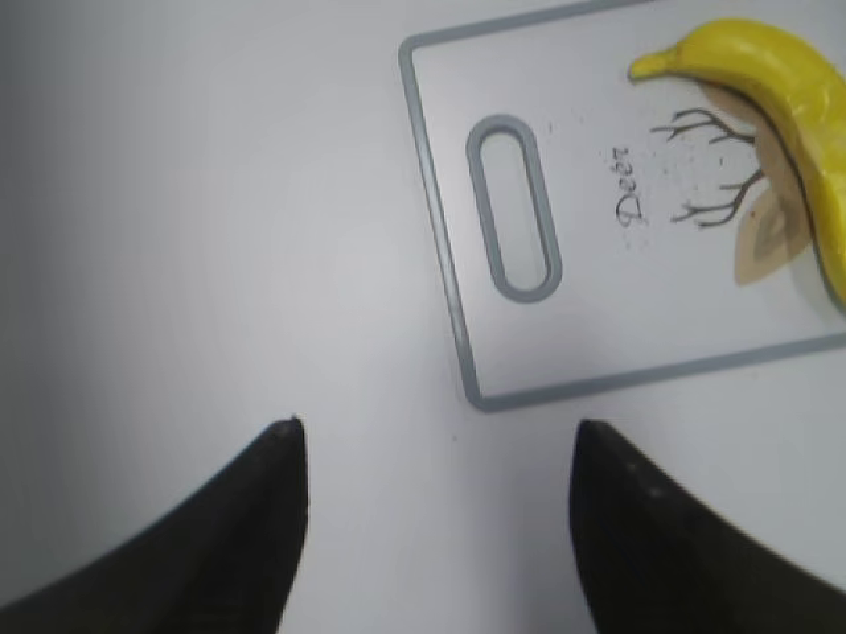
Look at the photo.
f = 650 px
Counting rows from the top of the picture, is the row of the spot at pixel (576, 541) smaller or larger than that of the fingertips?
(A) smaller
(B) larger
B
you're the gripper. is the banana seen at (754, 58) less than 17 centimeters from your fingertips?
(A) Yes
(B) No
B
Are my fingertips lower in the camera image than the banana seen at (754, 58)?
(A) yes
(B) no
A
